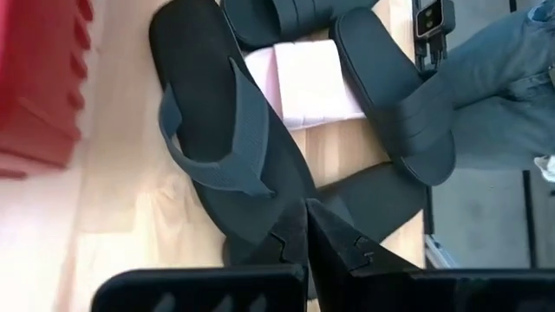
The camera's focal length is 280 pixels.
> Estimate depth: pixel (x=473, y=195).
64.7 inches
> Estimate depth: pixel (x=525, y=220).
70.0 inches
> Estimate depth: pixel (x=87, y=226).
10.4 inches
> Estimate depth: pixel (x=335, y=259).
2.7 inches
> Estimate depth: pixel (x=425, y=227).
15.9 inches
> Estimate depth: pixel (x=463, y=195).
63.7 inches
